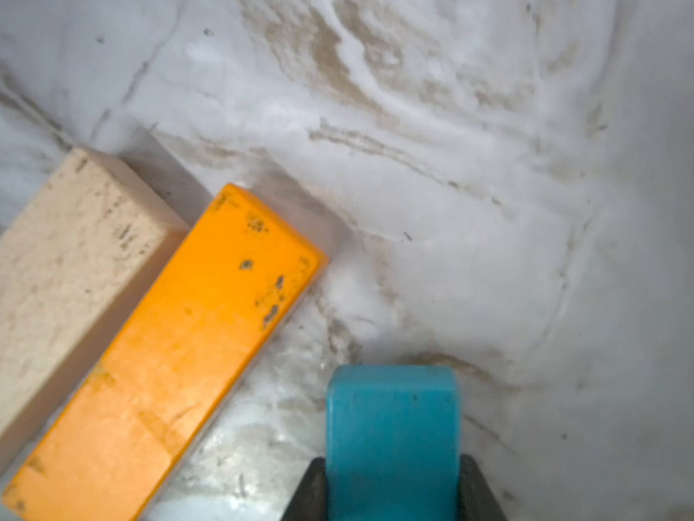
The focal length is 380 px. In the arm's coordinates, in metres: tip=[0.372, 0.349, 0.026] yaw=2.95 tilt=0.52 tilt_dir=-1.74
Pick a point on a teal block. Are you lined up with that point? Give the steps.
Teal block: pixel (393, 418)
Where the gripper would land: (395, 478)
Gap right in the image ~ 0.000 m
Gap up in the image ~ 0.018 m
Image right, in the arm's axes = (cos(yaw), sin(yaw)) = (cos(2.95), sin(2.95)) = (-0.982, 0.190)
Image up, in the arm's axes = (-sin(yaw), cos(yaw)) = (-0.190, -0.982)
Move = gap right * image right + gap up * image up = 0.000 * (-0.982, 0.190) + 0.018 * (-0.190, -0.982) = (-0.003, -0.018) m
Target = tip + move = (0.372, 0.349) + (-0.003, -0.018) = (0.369, 0.331) m
Length of the move = sqrt((-0.003)**2 + (-0.018)**2) = 0.018 m
Lined up (within 0.02 m)? 0.018 < 0.02, so yes
